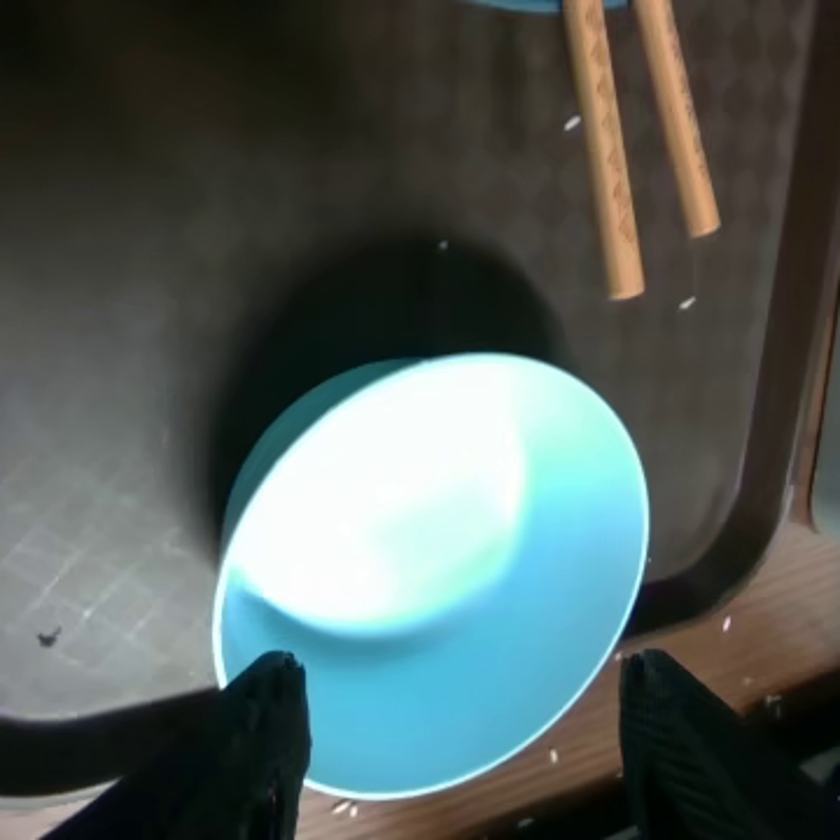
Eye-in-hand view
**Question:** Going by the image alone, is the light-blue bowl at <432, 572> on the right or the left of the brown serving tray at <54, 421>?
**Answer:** Right

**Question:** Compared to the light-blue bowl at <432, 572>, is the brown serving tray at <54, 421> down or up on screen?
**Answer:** Up

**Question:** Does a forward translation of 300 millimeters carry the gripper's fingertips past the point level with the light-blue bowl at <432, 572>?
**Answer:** Yes

